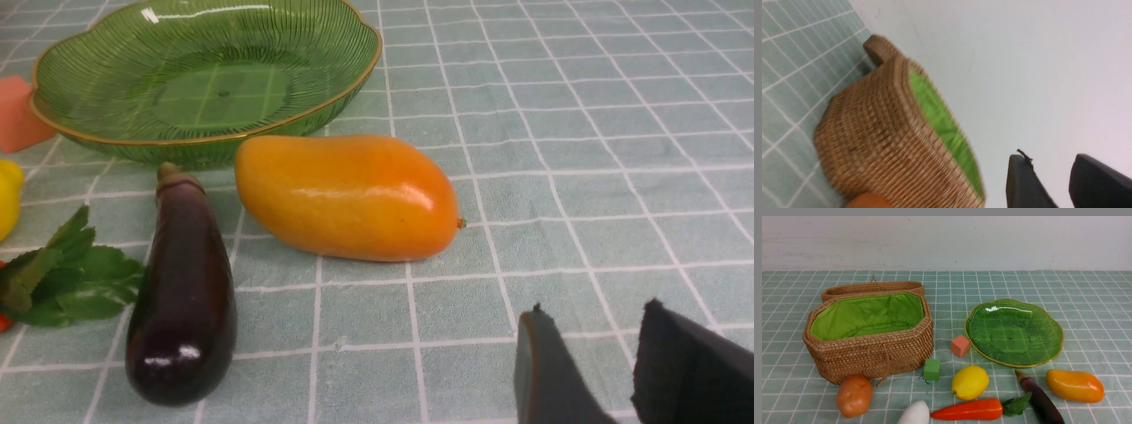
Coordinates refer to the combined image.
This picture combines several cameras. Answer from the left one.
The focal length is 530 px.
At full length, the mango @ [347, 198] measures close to 4.3 inches.
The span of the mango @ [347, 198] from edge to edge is 2.5 inches.
